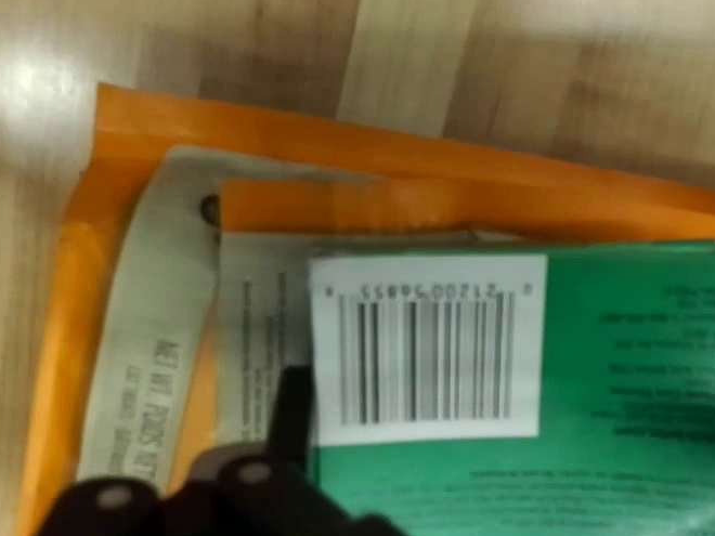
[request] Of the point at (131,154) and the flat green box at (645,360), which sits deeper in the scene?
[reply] point at (131,154)
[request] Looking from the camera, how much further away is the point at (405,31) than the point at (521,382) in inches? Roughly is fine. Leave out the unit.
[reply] 2
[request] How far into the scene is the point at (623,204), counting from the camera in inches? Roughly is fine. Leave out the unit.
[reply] 7
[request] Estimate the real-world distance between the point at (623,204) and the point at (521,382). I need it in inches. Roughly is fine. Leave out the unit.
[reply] 2
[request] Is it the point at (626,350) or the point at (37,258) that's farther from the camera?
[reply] point at (37,258)
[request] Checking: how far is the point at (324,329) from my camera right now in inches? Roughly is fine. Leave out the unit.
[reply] 6
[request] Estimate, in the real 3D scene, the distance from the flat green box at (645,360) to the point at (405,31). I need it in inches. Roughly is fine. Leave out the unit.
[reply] 4
